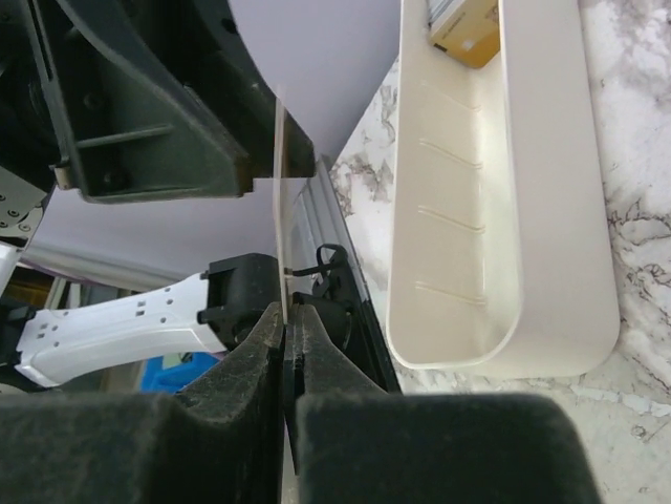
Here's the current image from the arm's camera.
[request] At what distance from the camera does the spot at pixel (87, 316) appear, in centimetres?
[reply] ~41.5 cm.
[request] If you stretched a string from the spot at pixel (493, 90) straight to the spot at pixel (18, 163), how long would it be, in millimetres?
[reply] ~344 mm.
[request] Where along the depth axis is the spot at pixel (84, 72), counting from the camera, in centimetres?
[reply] ~16.6 cm.
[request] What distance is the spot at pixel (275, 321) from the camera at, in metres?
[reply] ~0.120 m.
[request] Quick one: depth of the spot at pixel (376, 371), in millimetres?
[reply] ~415 mm.
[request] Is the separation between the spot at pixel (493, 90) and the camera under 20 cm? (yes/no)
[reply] No.
